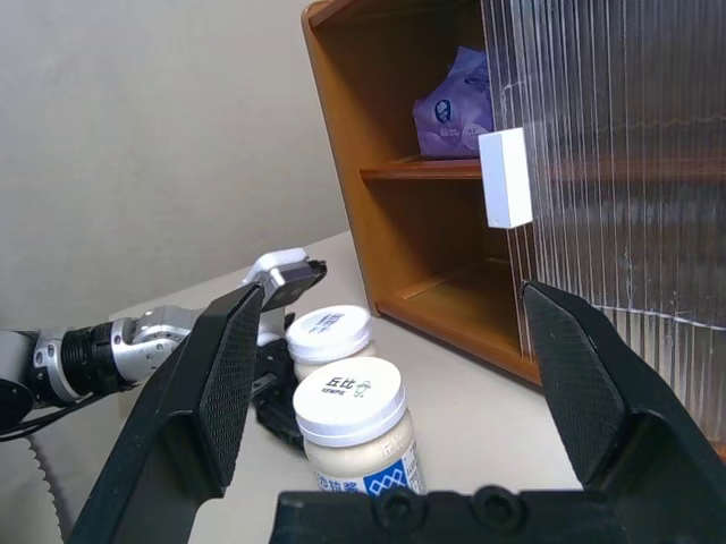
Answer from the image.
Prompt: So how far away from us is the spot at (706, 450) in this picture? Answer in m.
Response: 0.061 m from the camera.

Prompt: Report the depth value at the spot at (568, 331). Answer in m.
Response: That's 0.085 m.

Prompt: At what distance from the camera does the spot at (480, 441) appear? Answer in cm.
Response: About 29.3 cm from the camera.

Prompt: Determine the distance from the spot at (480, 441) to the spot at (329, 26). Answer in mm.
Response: Approximately 363 mm.

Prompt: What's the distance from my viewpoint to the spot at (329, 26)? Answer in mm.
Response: Somewhere near 398 mm.

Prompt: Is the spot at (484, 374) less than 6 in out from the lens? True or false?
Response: False

